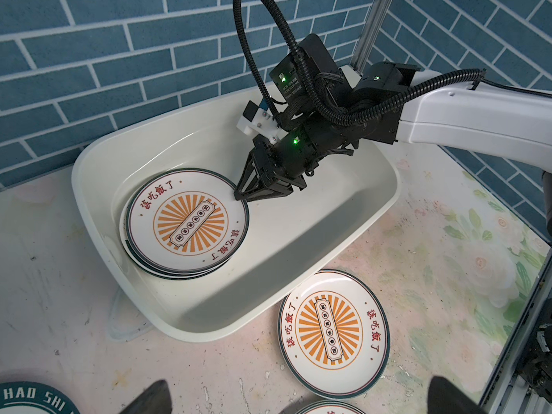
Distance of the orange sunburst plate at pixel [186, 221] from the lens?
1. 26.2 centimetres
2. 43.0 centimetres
2.

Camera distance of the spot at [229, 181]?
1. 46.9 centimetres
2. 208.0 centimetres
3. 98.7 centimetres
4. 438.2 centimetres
1.

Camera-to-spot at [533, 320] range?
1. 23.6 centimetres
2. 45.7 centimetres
2.

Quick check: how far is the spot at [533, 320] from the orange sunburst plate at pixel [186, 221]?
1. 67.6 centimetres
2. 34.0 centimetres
1.

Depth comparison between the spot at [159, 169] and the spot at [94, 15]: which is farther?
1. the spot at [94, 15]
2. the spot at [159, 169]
2.

